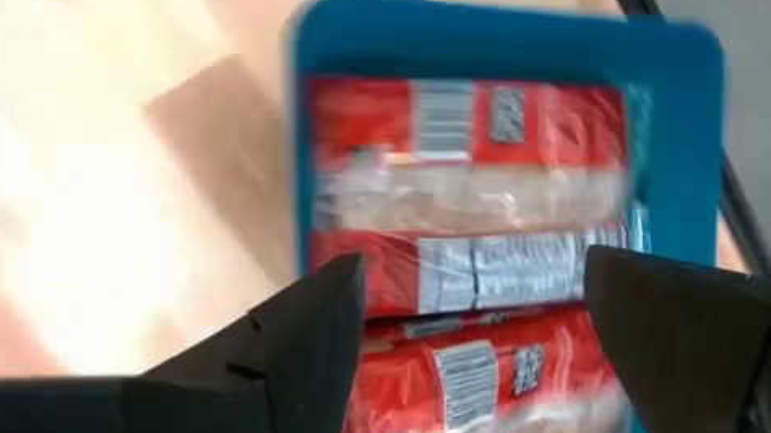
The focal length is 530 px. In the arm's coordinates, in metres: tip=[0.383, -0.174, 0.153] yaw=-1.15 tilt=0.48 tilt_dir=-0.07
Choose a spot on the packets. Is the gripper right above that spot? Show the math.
Packets: pixel (461, 153)
Going straight down, the gripper lands at: (384, 247)
Error right in the image ~ 0.034 m
Error up in the image ~ 0.041 m
Image right, in the arm's axes = (cos(yaw), sin(yaw)) = (cos(-1.15), sin(-1.15)) = (0.408, -0.913)
Image up, in the arm's axes = (-sin(yaw), cos(yaw)) = (0.913, 0.408)
Move = error right * image right + error up * image up = 0.034 * (0.408, -0.913) + 0.041 * (0.913, 0.408) = (0.051, -0.014) m
New position = tip + move = (0.383, -0.174) + (0.051, -0.014) = (0.434, -0.188) m
Distance to move = sqrt(0.051**2 + (-0.014)**2) = 0.053 m
Lined up (within 0.02 m)? 0.053 >= 0.02, so no
